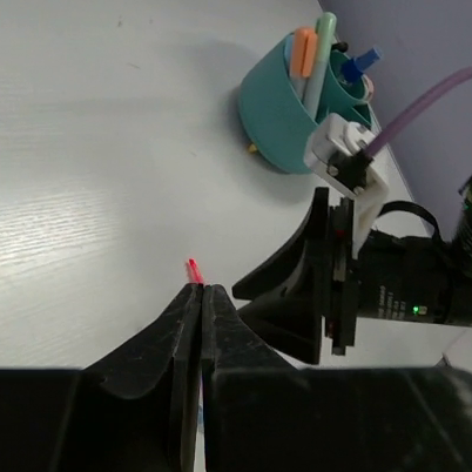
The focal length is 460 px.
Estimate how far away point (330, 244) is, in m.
0.28
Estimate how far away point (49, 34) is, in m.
0.41
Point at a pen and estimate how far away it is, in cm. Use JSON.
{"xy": [325, 24], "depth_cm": 44.8}
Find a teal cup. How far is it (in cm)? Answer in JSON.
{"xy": [278, 123], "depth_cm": 48.5}
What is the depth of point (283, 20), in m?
0.69
